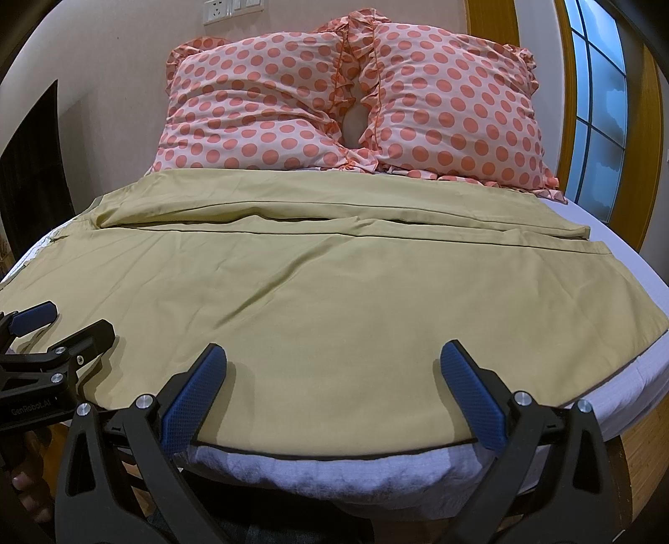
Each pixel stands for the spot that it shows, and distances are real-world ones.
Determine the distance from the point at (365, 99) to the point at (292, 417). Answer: approximately 57 centimeters
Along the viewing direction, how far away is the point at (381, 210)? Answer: approximately 25 centimeters
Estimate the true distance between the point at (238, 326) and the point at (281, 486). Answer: approximately 9 centimeters
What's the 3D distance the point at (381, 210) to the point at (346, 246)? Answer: approximately 7 centimeters
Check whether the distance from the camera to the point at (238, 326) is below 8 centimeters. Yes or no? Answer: no
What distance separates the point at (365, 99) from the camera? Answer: approximately 46 centimeters
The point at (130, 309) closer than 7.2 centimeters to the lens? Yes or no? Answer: no
